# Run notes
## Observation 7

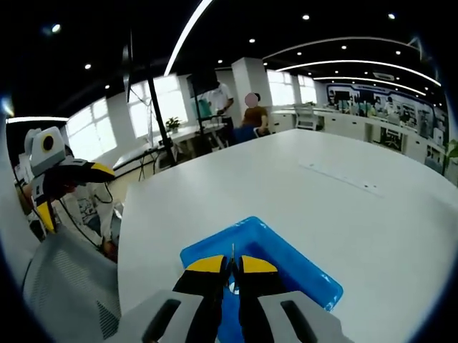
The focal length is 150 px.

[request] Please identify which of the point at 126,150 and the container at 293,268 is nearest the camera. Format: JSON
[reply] {"result": "container at 293,268"}
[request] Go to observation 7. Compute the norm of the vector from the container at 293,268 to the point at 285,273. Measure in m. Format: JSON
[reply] {"result_m": 0.02}
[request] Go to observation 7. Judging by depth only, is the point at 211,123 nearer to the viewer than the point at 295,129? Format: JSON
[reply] {"result": false}
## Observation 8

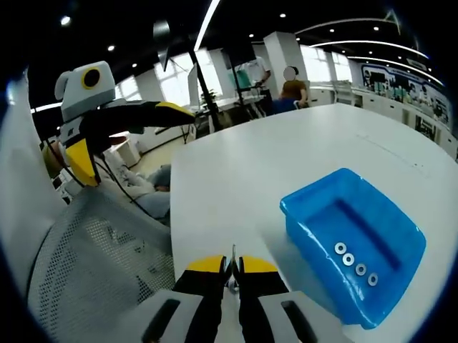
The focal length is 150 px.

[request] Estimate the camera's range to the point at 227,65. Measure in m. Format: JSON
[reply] {"result_m": 1.61}
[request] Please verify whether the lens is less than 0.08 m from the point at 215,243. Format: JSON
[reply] {"result": false}
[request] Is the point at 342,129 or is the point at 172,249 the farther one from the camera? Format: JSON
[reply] {"result": "point at 342,129"}
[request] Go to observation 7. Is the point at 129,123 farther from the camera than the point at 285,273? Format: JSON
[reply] {"result": true}
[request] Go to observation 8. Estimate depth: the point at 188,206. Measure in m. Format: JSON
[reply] {"result_m": 0.28}
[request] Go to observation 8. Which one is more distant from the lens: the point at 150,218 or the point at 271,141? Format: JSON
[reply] {"result": "point at 271,141"}
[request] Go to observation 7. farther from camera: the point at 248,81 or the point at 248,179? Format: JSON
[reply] {"result": "point at 248,81"}
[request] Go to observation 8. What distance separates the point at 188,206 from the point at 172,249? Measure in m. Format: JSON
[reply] {"result_m": 0.09}
